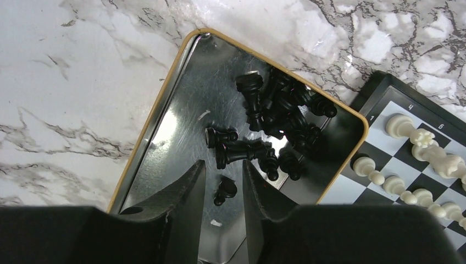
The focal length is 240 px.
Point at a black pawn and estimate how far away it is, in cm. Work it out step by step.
Position in the image: (217, 137)
Edges: (205, 139), (231, 130)
Size in the image = √((231 − 205)² + (139 − 130)²) = 28 px
Physical size ≈ 2.1 cm
Distance from the camera = focal length × physical size ÷ size in the image = 240 × 2.1 ÷ 28 = 18.0 cm
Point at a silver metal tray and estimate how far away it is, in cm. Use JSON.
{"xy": [199, 103], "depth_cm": 17.3}
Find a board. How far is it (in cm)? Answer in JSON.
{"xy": [387, 98], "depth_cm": 16.4}
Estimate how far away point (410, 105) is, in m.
0.166
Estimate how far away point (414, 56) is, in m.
0.171
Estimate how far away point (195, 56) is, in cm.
16.0
